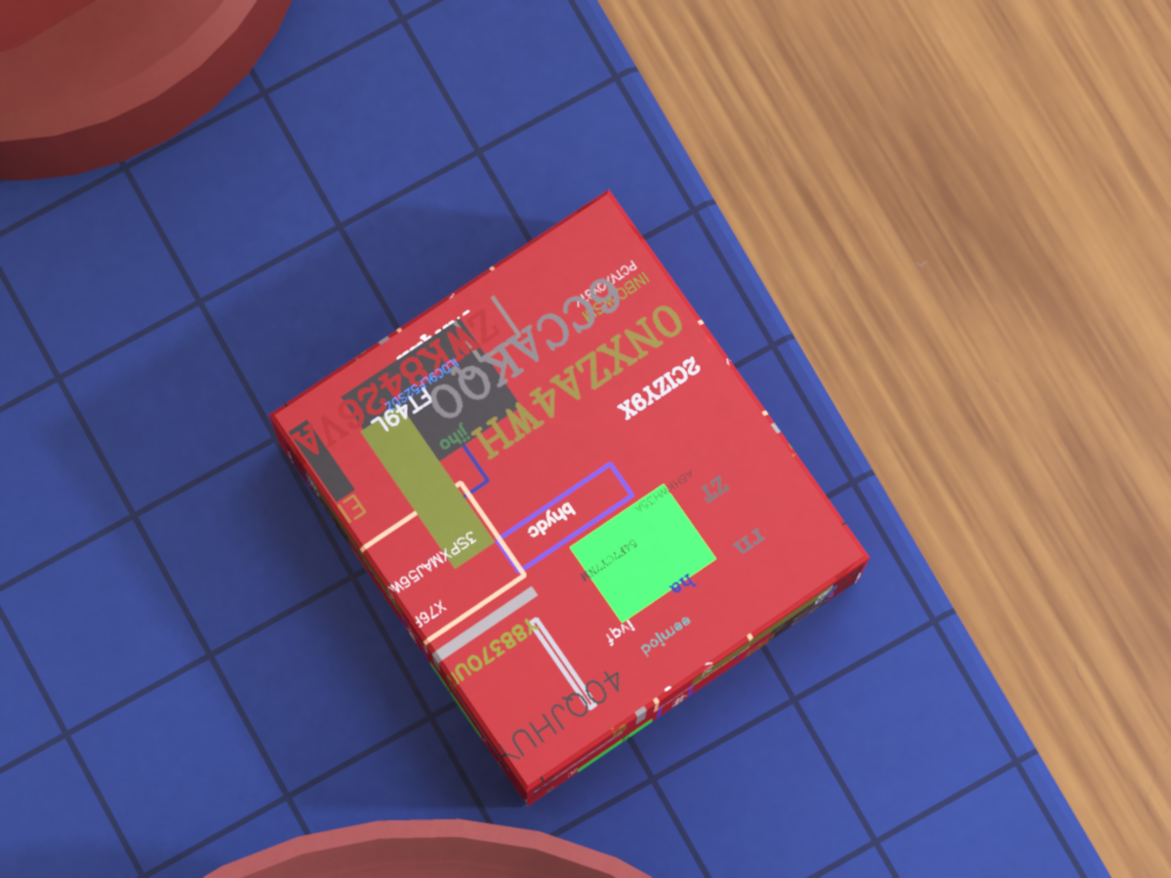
[request] Distance of the spot at (623, 408) from the lens in cm?
[reply] I'd estimate 65.6 cm.
[request] How far does the camera sit from the box near (569, 496) in cm?
[reply] Approximately 65.3 cm.
[request] How far does the camera sit from the spot at (787, 47) in cm?
[reply] It's 140.3 cm away.
[request] Estimate how far from the lens the spot at (361, 747) is. In cm, please.
[reply] Looks like 67.2 cm.
[request] I need to know which of the spot at (787, 313) and the spot at (553, 627) is farther from the camera.
[reply] I think the spot at (787, 313).
[request] How far away does the spot at (612, 797) sit from the point where this was shot in cm?
[reply] The depth is 67.1 cm.
[request] What's the distance from my viewpoint to the spot at (56, 437) in cm?
[reply] Its depth is about 68.3 cm.
